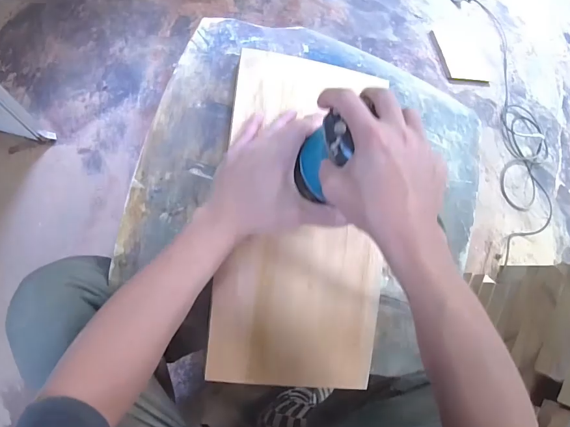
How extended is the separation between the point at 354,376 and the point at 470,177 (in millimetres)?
345

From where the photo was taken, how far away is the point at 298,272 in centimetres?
44.5

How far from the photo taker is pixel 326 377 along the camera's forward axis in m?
0.436

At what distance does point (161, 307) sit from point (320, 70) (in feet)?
1.165

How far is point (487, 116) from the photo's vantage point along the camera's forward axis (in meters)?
1.079

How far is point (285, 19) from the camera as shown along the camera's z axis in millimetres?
966

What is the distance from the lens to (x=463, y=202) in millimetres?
556

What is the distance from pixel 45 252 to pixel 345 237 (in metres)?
0.638

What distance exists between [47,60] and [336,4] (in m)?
0.767

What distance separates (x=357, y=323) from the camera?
45.1 centimetres

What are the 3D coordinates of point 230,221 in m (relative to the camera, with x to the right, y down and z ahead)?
(-0.053, 0.007, 0.384)

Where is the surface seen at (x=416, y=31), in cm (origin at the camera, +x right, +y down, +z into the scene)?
(40.0, -56.1, 107.2)

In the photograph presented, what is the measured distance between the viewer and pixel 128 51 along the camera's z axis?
856mm

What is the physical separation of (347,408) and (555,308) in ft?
1.202

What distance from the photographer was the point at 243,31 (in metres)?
0.522

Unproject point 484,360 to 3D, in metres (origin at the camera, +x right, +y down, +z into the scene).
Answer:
(0.157, 0.104, 0.265)

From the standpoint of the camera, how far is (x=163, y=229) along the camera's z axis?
44.8 cm
